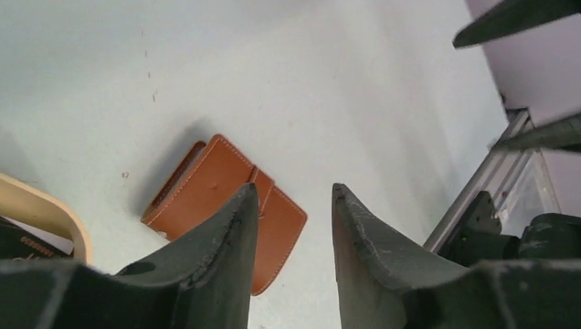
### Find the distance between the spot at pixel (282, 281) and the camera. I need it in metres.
0.336

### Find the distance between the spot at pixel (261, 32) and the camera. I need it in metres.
0.333

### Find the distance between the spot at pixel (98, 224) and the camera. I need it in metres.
0.251

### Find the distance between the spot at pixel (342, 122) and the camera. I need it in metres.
0.387

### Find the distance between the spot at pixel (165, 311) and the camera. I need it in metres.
0.050

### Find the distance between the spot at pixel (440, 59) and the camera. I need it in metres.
0.502

